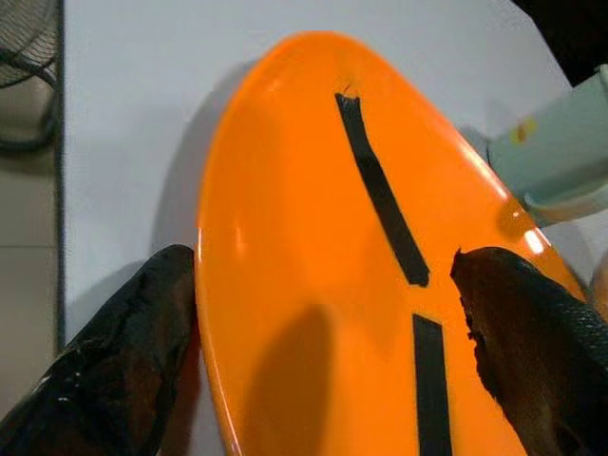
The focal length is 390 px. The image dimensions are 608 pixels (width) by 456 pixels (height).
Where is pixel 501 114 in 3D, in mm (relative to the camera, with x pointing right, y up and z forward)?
(160, 90, 319)

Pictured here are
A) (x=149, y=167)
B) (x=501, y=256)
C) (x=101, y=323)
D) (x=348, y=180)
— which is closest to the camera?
(x=101, y=323)

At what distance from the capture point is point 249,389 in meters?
0.084

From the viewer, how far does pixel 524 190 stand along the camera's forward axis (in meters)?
0.243

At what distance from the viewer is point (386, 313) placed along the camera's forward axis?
0.133 metres

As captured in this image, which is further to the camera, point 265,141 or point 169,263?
point 265,141

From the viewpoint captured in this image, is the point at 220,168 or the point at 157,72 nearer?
the point at 220,168

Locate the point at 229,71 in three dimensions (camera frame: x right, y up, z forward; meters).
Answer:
(-0.029, 0.058, 0.148)

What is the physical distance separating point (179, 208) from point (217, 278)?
33 mm

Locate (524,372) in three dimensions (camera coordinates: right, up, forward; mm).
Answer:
(41, -28, 72)

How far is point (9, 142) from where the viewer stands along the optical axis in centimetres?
75.5

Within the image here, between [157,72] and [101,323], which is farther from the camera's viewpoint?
[157,72]

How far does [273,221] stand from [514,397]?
0.239ft

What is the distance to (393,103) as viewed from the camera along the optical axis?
7.50 inches

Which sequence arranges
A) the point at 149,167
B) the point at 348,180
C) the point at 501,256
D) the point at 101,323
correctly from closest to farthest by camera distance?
the point at 101,323 → the point at 501,256 → the point at 149,167 → the point at 348,180

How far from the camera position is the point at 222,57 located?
0.148 m

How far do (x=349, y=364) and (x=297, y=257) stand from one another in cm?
3.5

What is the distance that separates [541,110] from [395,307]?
6.89 inches

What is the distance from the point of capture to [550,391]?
6.5cm

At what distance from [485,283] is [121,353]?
0.242ft

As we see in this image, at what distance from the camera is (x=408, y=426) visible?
0.119 meters

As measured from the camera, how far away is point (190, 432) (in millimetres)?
80

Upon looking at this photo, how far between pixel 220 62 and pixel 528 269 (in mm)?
125
